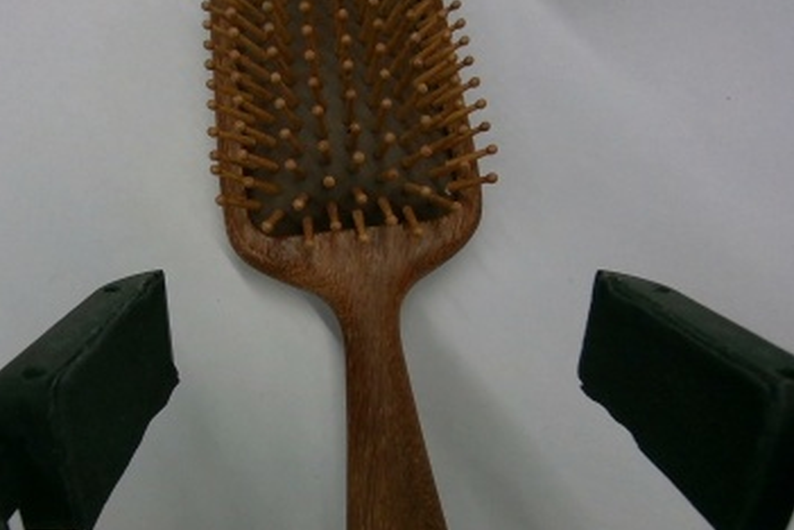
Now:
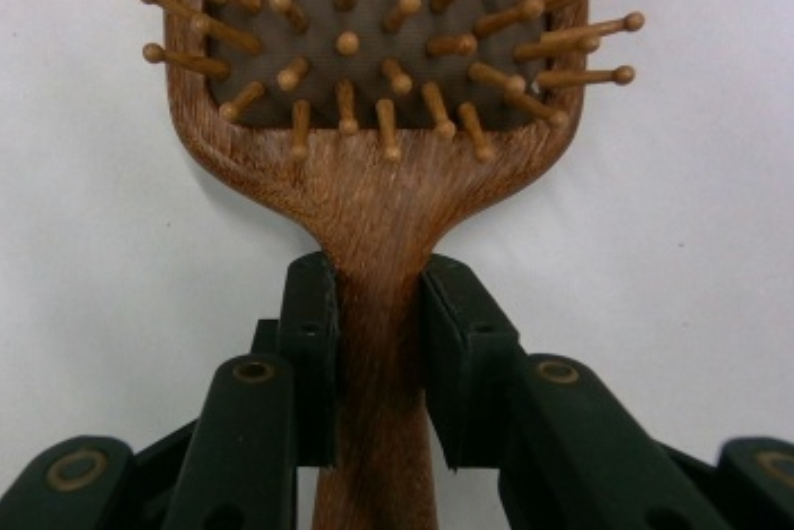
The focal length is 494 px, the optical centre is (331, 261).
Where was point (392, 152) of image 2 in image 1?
[363, 237]
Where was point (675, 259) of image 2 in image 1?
[570, 292]
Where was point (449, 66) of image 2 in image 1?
[391, 187]
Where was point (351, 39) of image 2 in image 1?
[330, 179]
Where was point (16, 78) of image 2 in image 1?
[118, 216]
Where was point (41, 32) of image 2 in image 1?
[134, 188]
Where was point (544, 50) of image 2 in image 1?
[444, 171]
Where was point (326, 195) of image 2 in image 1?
[329, 272]
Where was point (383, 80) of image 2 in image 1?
[352, 198]
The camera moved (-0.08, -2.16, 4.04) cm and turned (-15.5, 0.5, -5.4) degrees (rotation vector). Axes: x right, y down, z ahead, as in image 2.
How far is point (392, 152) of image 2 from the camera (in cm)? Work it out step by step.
Match in image 1: (363, 237)
Lens distortion: small
Corrected for the turn = (363, 237) rotated by (15.5, -0.5, 5.4) degrees = (369, 101)
Shift in y = 101 - 152 = -51 px
Pixels from centre = 101 - 261 = -160 px
Depth = (focal length * move down - pixels from centre * move ahead) / shift = (494 * (-2.16) - (-160) * 4.04) / (-51) = (-1067.04 - (-646.4)) / (-51) = -420.64 / (-51) = 8.2 cm
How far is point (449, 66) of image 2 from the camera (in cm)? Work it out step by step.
Match in image 1: (391, 187)
Lens distortion: small
Corrected for the turn = (391, 187) rotated by (15.5, -0.5, 5.4) degrees = (405, 48)
Shift in x = 405 - 449 = -44 px
Pixels from centre = 405 - 331 = 74 px
Depth = (focal length * move right - pixels from centre * move ahead) / shift = (494 * (-0.08) - 74 * 4.04) / (-44) = (-39.52 - 298.96) / (-44) = -338.48 / (-44) = 7.7 cm
